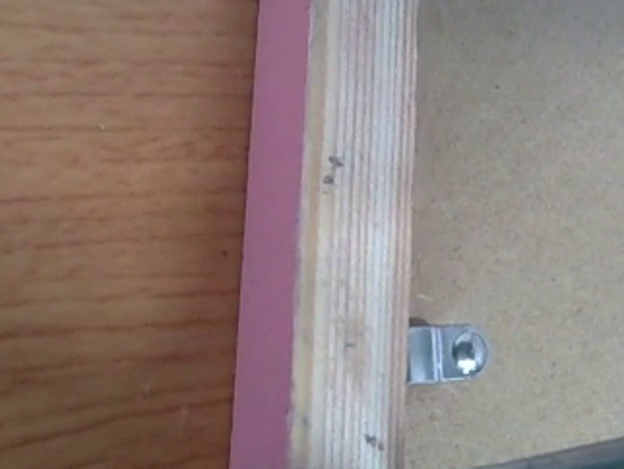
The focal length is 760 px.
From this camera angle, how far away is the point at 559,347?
0.12 meters

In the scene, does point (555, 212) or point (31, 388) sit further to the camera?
point (555, 212)

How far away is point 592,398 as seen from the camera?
12.4cm

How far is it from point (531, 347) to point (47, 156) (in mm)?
78

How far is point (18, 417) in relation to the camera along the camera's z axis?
90 millimetres

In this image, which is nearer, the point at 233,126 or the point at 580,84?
the point at 233,126

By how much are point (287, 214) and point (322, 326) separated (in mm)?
15

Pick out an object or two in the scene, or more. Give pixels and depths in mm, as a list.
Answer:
- small metal clip [448,353]: 107 mm

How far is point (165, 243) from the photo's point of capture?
0.334ft

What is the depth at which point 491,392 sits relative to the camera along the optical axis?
115 mm

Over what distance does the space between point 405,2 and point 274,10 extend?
0.02m

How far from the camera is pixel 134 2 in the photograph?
106 millimetres

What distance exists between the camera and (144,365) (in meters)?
0.10

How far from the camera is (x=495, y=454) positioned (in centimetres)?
11.3

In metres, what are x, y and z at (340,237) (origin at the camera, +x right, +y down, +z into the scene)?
(0.003, 0.000, 0.090)

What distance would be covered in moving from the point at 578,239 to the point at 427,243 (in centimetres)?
3.1

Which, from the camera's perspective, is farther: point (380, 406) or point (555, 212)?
point (555, 212)

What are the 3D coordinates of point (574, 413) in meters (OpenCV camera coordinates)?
(0.043, 0.029, 0.122)
